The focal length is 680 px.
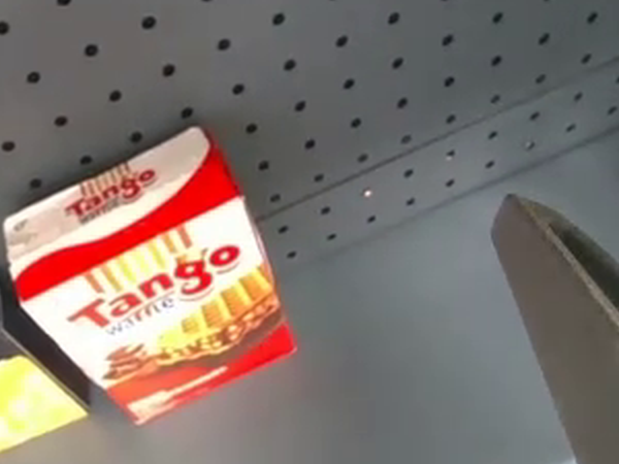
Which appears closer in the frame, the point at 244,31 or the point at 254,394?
the point at 244,31

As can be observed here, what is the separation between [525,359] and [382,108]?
14.4cm

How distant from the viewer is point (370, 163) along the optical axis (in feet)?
1.196

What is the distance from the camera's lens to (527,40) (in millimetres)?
346

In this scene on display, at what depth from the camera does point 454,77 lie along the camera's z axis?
34.5cm

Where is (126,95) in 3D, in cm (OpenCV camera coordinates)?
(-7.5, -5.7, 27.2)

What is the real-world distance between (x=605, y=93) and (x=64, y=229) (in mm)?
295

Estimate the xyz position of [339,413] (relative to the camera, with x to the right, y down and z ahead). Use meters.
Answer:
(0.014, 0.093, 0.352)

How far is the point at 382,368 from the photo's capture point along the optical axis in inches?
14.36

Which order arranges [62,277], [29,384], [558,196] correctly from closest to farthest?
[62,277] → [29,384] → [558,196]

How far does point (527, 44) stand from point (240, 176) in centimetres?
14.9

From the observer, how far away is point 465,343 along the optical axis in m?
0.368

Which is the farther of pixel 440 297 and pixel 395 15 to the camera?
pixel 440 297

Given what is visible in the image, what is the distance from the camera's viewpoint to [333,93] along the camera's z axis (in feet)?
1.051

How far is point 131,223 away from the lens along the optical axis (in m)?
0.263

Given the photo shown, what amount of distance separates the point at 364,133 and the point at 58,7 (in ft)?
0.543

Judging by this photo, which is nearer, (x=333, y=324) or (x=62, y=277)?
(x=62, y=277)

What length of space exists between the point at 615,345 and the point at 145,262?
0.198 metres

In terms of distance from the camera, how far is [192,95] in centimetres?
28.7

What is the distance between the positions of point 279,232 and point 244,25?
0.131 meters

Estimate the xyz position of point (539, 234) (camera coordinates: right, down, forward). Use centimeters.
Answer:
(3.8, 0.0, 12.3)

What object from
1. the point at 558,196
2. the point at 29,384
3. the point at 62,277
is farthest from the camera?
the point at 558,196

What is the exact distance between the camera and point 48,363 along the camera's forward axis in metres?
0.331
